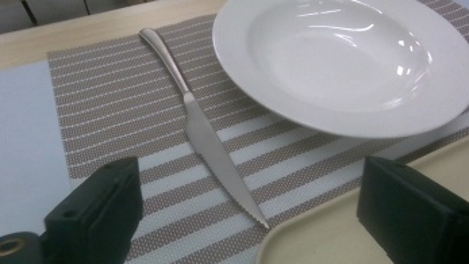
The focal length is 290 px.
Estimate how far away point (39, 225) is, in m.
0.18
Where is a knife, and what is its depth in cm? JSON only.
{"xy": [206, 130], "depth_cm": 22.4}
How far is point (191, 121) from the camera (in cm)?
22.8
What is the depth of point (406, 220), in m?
0.07
